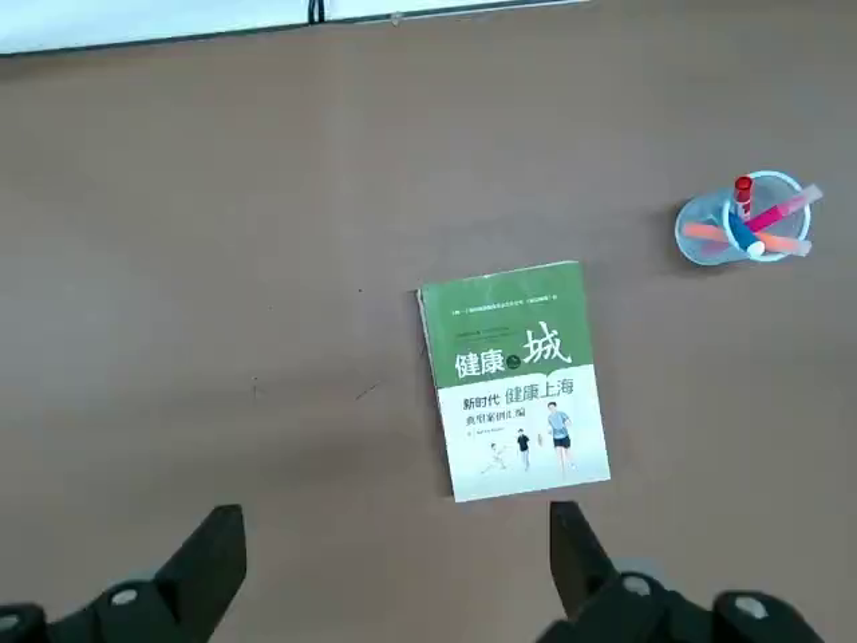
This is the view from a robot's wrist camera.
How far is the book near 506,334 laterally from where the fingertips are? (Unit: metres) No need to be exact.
right 0.09 metres
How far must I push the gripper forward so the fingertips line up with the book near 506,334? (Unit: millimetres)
405 millimetres
